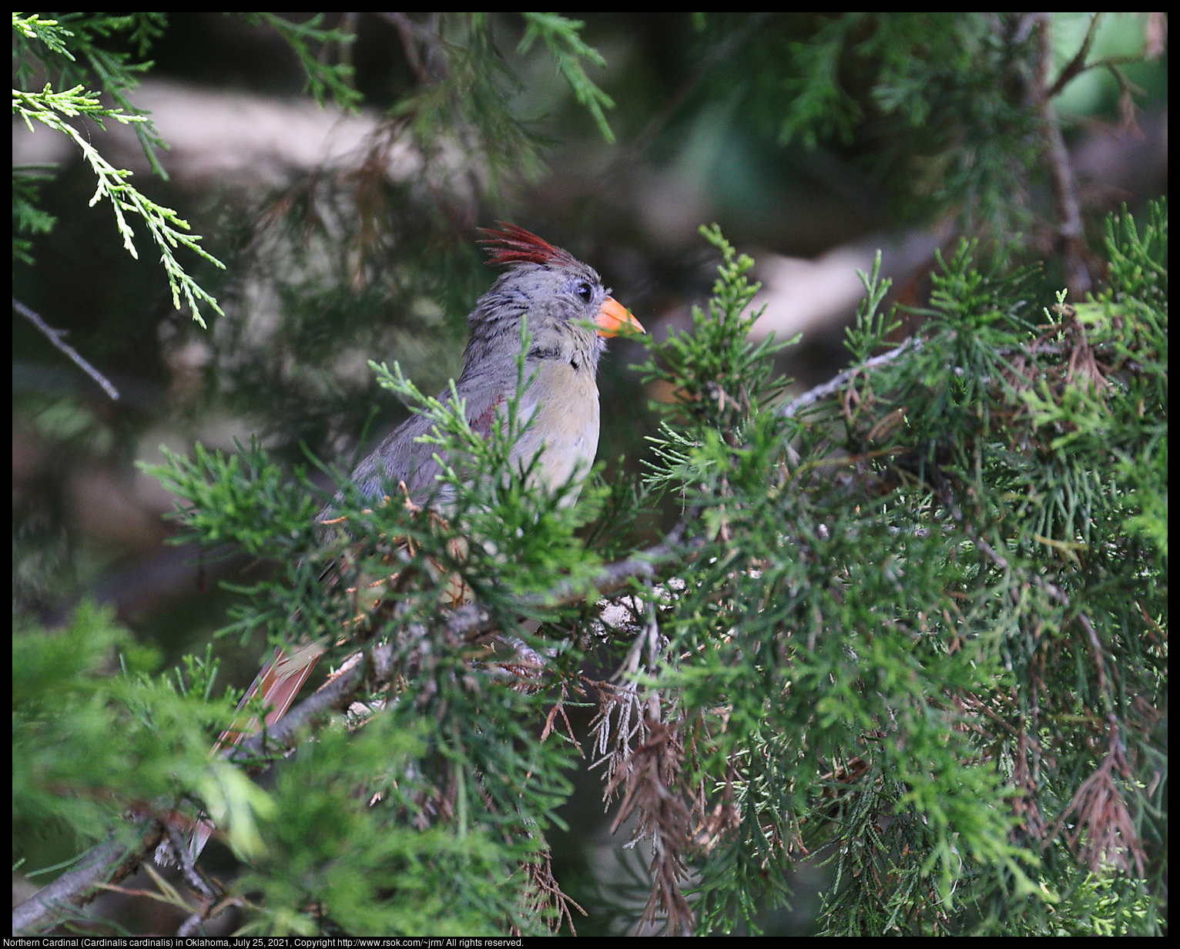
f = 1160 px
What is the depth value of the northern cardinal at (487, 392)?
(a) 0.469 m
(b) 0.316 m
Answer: b
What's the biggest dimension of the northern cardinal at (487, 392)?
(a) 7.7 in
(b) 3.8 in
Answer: a
